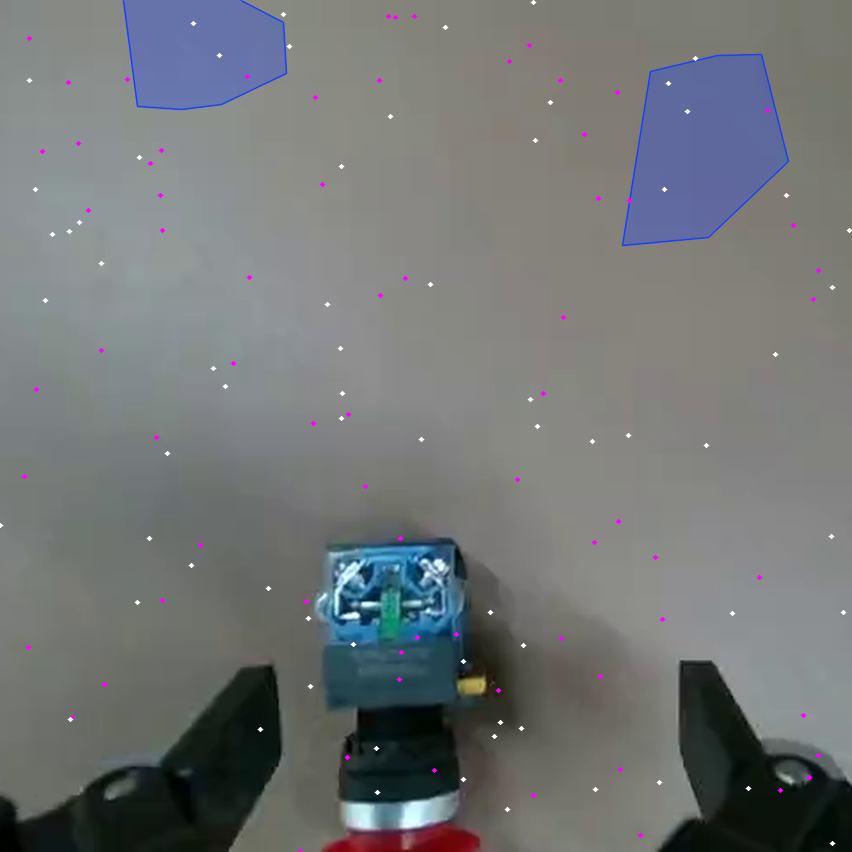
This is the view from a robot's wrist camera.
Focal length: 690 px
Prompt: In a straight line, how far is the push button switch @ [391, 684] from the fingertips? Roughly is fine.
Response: Around 2 centimetres.

